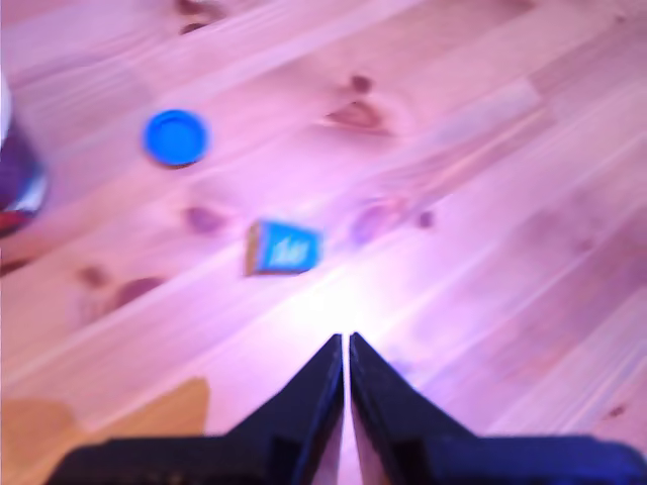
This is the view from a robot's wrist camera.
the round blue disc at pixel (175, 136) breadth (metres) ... 0.04
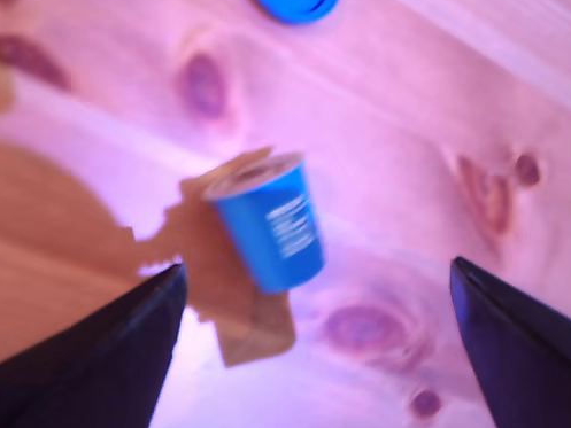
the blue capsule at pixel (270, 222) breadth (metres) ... 0.03
